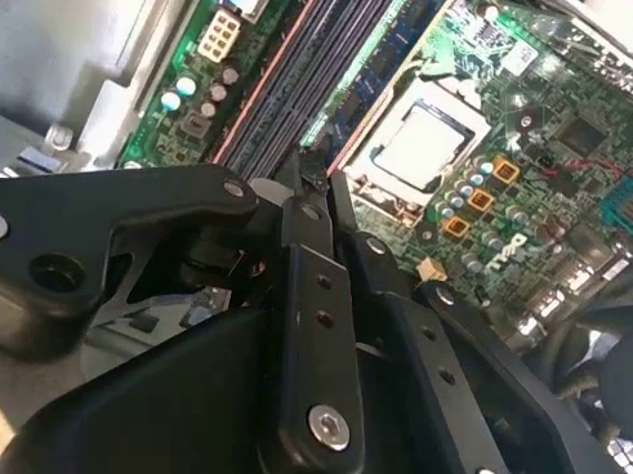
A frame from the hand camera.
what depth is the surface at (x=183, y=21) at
The z-distance from the camera to the surface at (x=183, y=21) is 8.5 inches.

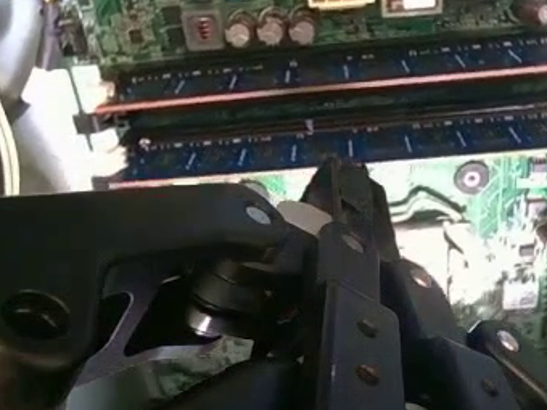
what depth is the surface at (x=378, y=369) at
The z-distance from the camera to the surface at (x=378, y=369) is 3.2 inches.

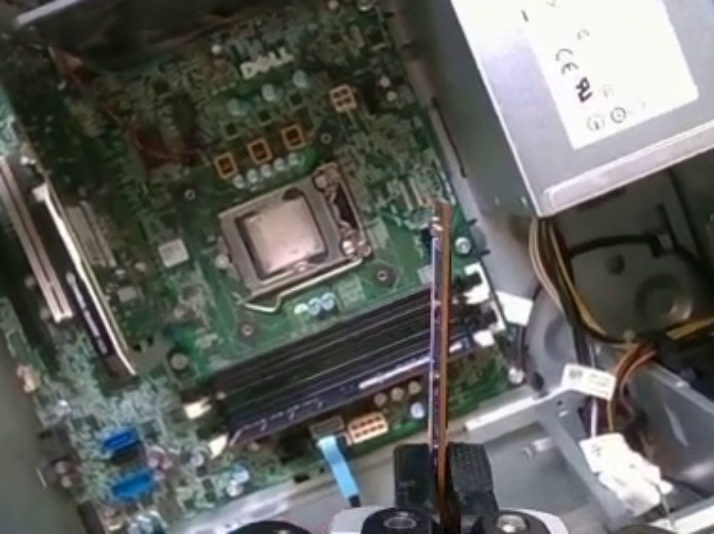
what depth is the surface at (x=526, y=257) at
The z-distance from the camera to the surface at (x=526, y=257) is 15.2 inches.

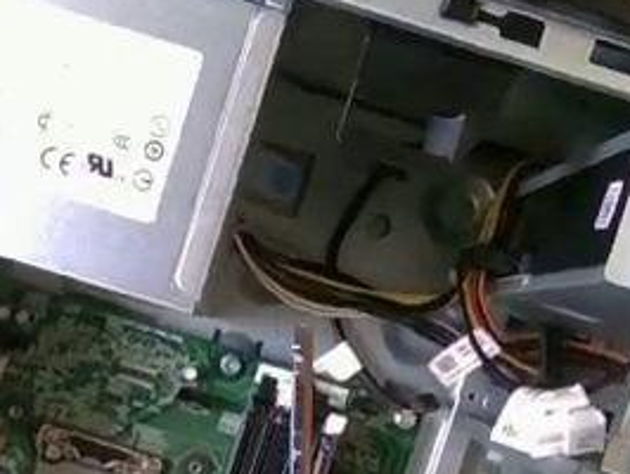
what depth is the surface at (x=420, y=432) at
The z-distance from the camera to the surface at (x=420, y=432) is 15.0 inches.

